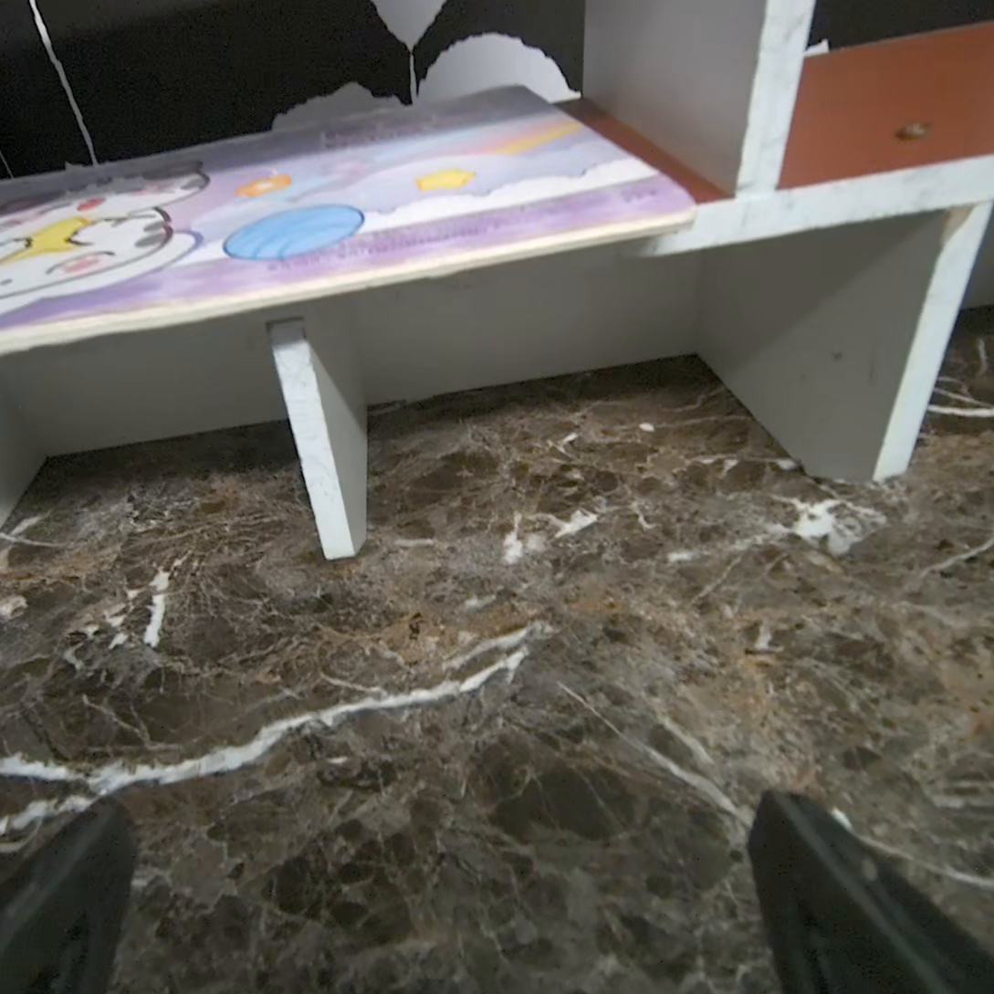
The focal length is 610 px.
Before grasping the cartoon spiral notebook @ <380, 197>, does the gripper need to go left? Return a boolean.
true
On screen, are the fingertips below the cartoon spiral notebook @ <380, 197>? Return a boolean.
True.
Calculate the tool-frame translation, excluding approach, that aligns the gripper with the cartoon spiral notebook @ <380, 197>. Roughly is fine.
Move the gripper 1 centimeter left and 8 centimeters up.
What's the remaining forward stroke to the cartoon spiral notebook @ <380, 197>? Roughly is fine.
Around 13 centimeters forward.
